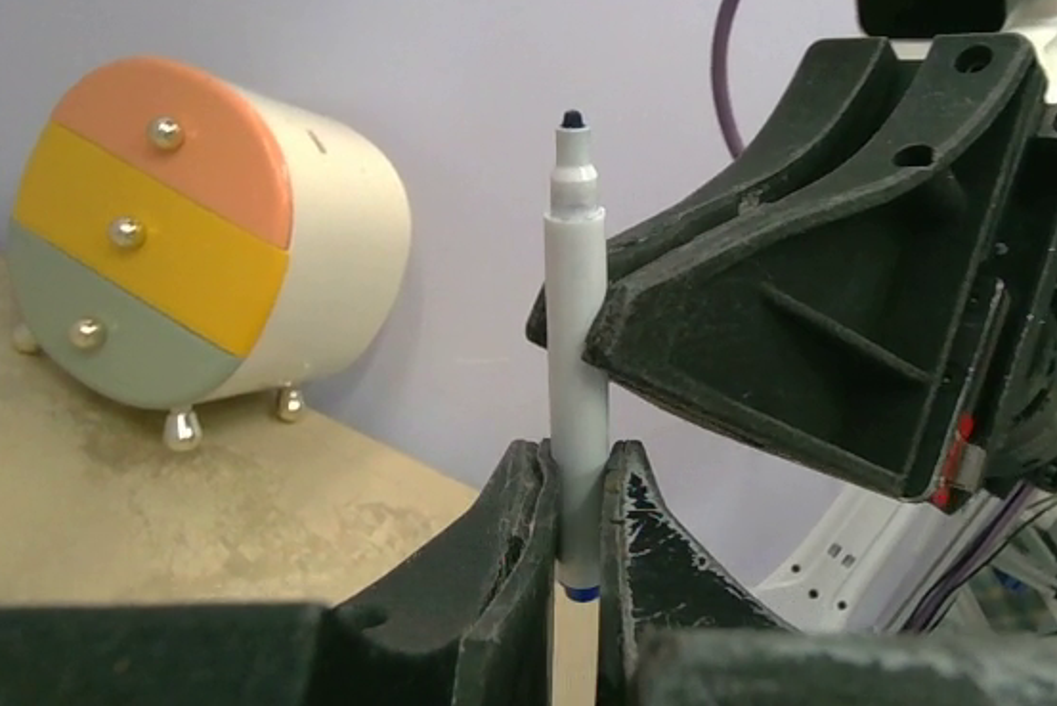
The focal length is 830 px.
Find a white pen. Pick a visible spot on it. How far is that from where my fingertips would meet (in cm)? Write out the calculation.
Where the fingertips would meet: pixel (588, 453), depth ≈ 14.8 cm
White pen: pixel (574, 220), depth ≈ 11.4 cm
Forward = object depth - fingertip depth = 11.4 - 14.8 = -3.4 cm
Right of the fingertips ≈ 0.0 cm
Down from the fingertips ≈ -3.8 cm
Straight-line distance = √(forward² + right² + down²) = √((-3.4)² + 0.0² + (-3.8)²) = 5.1 cm
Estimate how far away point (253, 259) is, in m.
0.54
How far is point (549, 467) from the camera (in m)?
0.12
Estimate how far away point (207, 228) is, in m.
0.55
